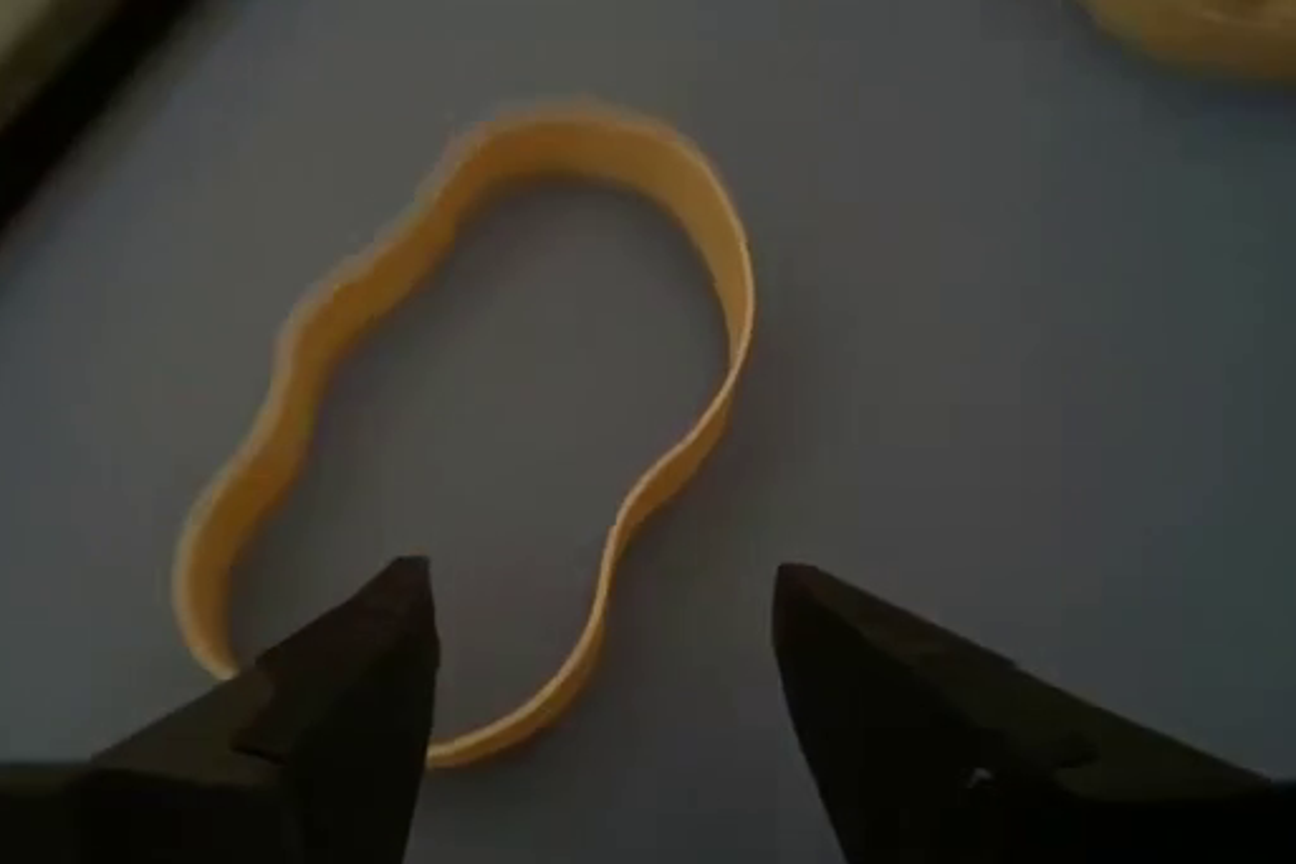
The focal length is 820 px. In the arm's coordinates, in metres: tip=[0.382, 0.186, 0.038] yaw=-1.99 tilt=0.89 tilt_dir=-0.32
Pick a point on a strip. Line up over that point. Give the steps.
Strip: pixel (577, 140)
Going straight down, the gripper lands at: (627, 684)
Offset right in the image ≈ -0.004 m
Offset up in the image ≈ 0.117 m
Image right, in the arm's axes = (cos(yaw), sin(yaw)) = (cos(-1.99), sin(-1.99)) = (-0.407, -0.913)
Image up, in the arm's axes = (-sin(yaw), cos(yaw)) = (0.913, -0.407)
Move = offset right × image right + offset up × image up = -0.004 × (-0.407, -0.913) + 0.117 × (0.913, -0.407) = (0.108, -0.044) m
Target = tip + move = (0.382, 0.186) + (0.108, -0.044) = (0.490, 0.142) m
Distance to move = √(0.108² + (-0.044)²) = 0.117 m
Lined up before moving (within 0.02 m)? 0.117 ≥ 0.02, so no
